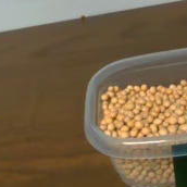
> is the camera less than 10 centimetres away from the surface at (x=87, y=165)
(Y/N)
N
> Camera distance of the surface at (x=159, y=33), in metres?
about 0.514 metres
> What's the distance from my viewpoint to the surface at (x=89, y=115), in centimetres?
about 27.8 centimetres
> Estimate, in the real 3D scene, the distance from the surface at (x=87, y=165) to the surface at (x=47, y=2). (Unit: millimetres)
about 356 millimetres
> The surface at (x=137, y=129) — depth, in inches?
about 10.6 inches
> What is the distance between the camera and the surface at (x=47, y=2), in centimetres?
about 60.4 centimetres
